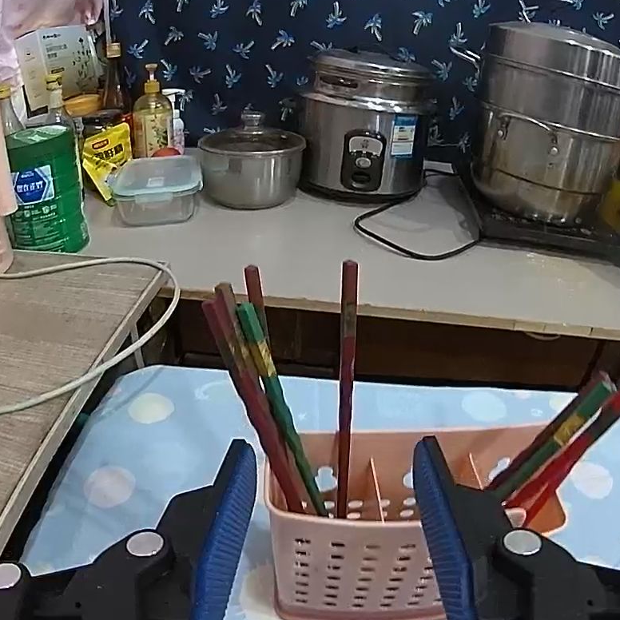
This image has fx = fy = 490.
From where this photo was taken, how far away is the rice cooker (mm)? Number only.
762
Width of the small pot at <252, 161> please. In mm, please. Number only.
176
